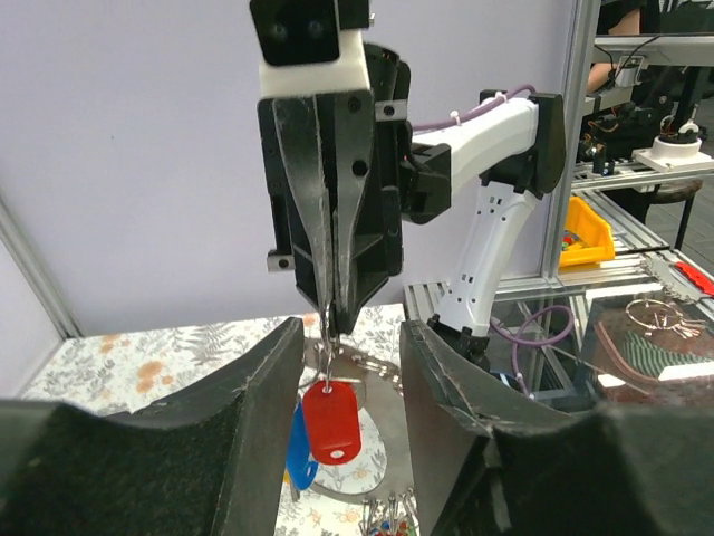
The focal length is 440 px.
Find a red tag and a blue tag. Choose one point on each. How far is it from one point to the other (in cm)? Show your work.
Red tag: pixel (330, 412), depth ≈ 16.8 cm
Blue tag: pixel (298, 463), depth ≈ 17.8 cm
Difference in the image plane ≈ 2.8 cm
Depth difference = 17.8 - 16.8 = 1.0 cm
Total distance = √(difference in the image plane² + depth difference²) = √(2.8² + 1.0²) = 3.0 cm
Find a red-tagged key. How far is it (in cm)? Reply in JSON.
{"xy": [695, 276], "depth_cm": 84.0}
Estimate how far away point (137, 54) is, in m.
0.668
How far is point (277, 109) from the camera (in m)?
0.211
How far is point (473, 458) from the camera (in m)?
0.057
